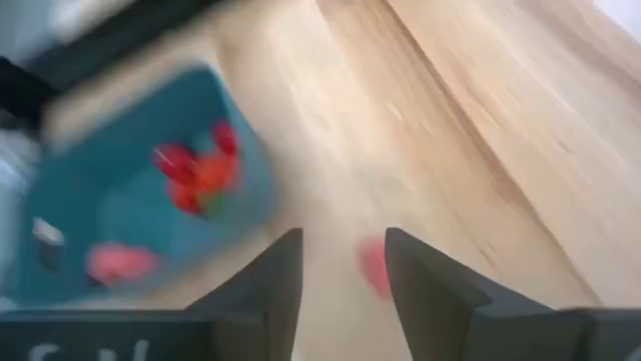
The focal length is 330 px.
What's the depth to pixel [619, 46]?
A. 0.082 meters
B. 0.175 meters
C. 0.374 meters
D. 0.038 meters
B.
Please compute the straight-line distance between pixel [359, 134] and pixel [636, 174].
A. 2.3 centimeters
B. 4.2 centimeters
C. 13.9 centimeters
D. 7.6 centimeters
C.
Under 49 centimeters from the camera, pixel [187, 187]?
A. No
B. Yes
B.
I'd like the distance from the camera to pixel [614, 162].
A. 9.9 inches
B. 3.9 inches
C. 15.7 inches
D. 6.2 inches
D.
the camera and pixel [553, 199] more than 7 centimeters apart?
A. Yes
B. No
A.
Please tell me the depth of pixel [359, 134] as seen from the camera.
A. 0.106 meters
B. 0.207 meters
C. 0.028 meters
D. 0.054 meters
B.
